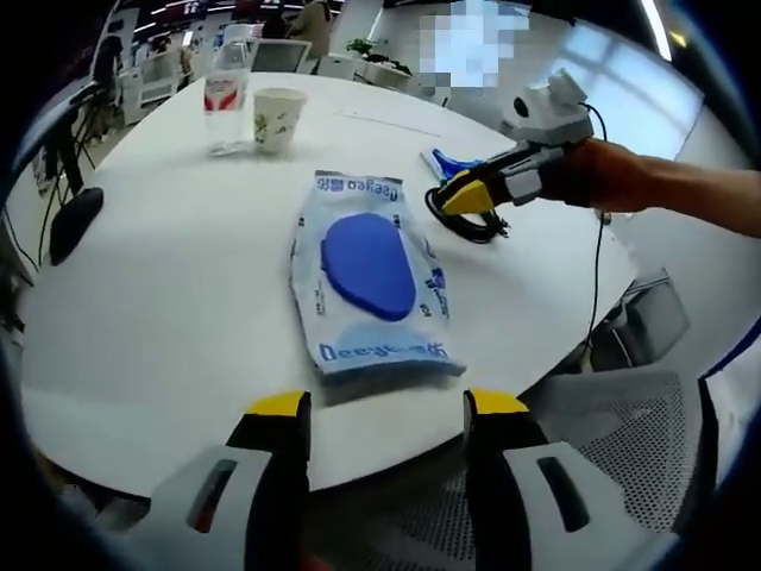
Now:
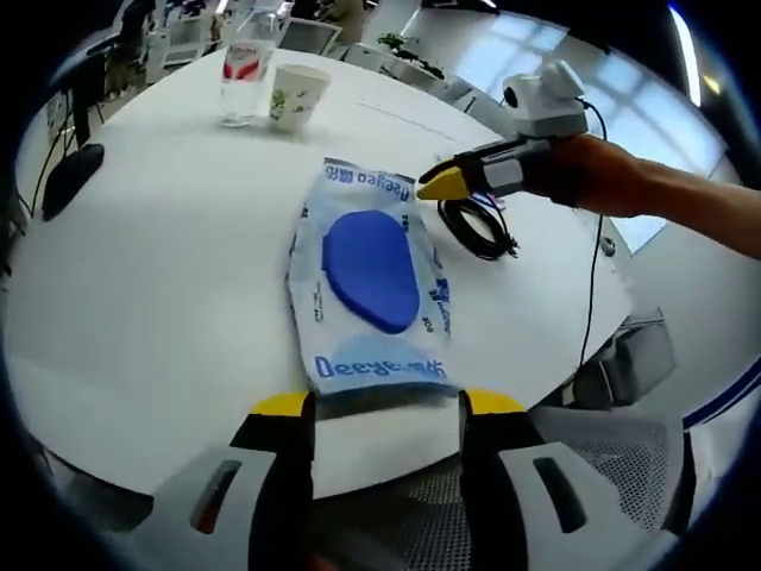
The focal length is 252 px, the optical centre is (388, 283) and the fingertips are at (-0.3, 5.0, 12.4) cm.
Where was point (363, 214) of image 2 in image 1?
[356, 218]
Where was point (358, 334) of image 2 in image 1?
[359, 323]
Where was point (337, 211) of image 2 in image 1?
[331, 217]
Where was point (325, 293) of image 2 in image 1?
[326, 289]
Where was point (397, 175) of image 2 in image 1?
[385, 178]
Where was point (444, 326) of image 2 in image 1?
[441, 310]
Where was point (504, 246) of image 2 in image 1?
[495, 228]
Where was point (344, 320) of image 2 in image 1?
[345, 312]
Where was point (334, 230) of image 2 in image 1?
[330, 234]
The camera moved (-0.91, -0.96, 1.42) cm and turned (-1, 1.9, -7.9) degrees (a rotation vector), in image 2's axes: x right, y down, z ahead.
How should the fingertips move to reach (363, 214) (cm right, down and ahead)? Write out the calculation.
In image 1: (356, 218)
Lens distortion: small
Corrected for the turn = (356, 218) rotated by (1, -1.9, 7.9) degrees = (357, 209)
Parallax in x = 357 − 363 = -6 px, too small to triangulate
Depth by eye ≈ 20.6 cm
Right of the camera ≈ -2.1 cm
Down from the camera ≈ -5.8 cm
From the fingertips = (right, down, depth) − fingertips = (-2.1, -5.8, 20.6) − (-0.3, 5.0, 12.4) = (-1.8, -10.8, 8.2) cm
Is that point where the fingertips would close? no
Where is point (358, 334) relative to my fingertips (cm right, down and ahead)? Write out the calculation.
In image 1: (359, 323)
Lens distortion: small
Corrected for the turn = (359, 323) rotated by (1, -1.9, 7.9) degrees = (346, 314)
Parallax in y = 314 − 334 = -20 px
Pixels from centre = 314 − 283 = 31 px
Depth = (focal length × move down − pixels from centre × move ahead) ÷ parallax = (252 × (-0.96) − 31 × 1.42) ÷ (-20) = (-241.92 − 44.02) ÷ (-20) = -285.94 ÷ (-20) = 14.3 cm
Right of the camera = (x − centre x) × depth ÷ focal length = (358 − 388) × 14.3 ÷ 252 = -1.7 cm
Down from the camera = (y − centre y) × depth ÷ focal length = (334 − 283) × 14.3 ÷ 252 = 2.9 cm
From the fingertips = (right, down, depth) − fingertips = (-1.7, 2.9, 14.3) − (-0.3, 5.0, 12.4) = (-1.4, -2.1, 1.9) cm
Is that point where the fingertips would close? no
